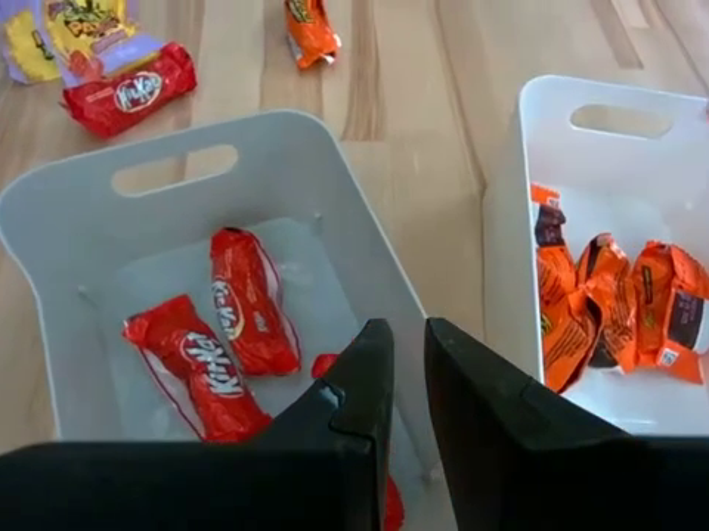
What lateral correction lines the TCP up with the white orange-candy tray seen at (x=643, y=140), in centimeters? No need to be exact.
15 centimeters right.
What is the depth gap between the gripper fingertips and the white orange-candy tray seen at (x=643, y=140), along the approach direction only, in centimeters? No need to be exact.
19 centimeters.
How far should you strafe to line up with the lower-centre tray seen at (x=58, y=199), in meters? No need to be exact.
0.14 meters left.
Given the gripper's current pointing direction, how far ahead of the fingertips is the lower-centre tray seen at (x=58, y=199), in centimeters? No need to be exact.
10 centimeters.
